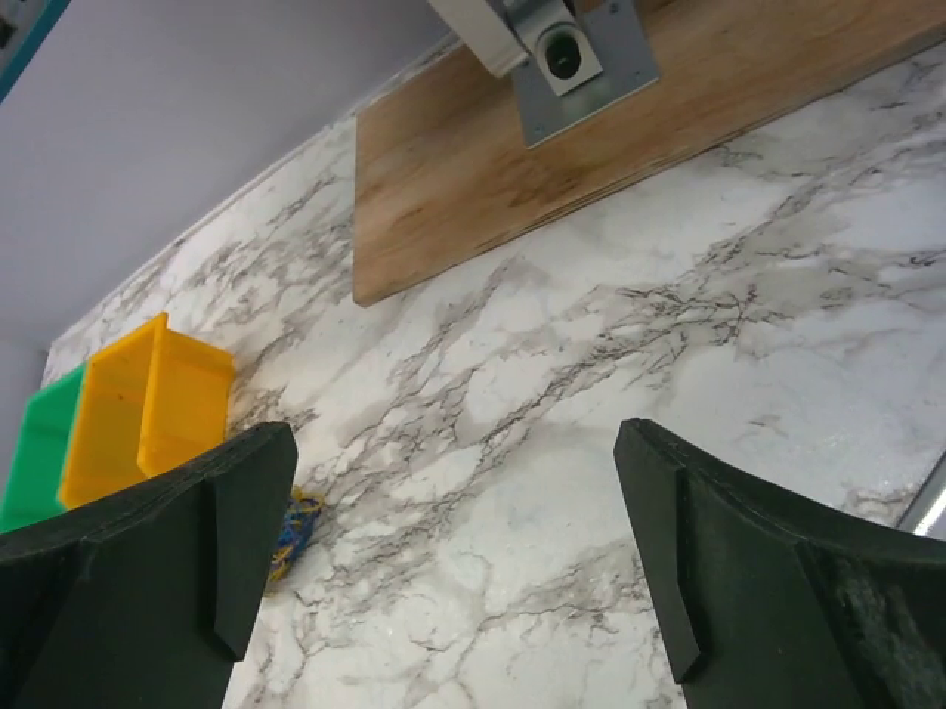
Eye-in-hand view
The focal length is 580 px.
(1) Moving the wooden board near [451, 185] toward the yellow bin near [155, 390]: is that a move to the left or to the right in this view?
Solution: left
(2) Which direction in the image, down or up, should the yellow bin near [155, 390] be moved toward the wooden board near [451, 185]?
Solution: up
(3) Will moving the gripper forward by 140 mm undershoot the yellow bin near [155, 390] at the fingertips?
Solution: yes
